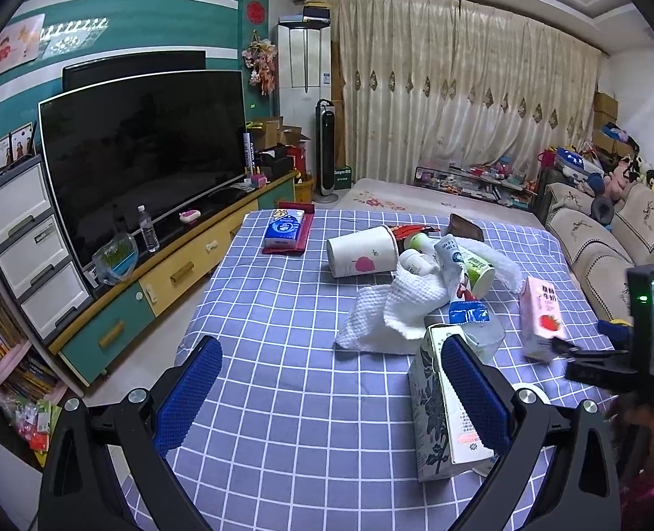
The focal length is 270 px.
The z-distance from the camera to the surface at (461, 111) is 2.17 metres.
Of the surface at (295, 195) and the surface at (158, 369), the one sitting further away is the surface at (295, 195).
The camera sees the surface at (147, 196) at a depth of 1.22 metres.
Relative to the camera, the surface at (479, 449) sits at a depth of 0.12 metres.
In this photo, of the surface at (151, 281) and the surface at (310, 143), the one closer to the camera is the surface at (151, 281).
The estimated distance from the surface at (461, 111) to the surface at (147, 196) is 2.82 metres.
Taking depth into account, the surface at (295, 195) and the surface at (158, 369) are 1.74 metres apart.
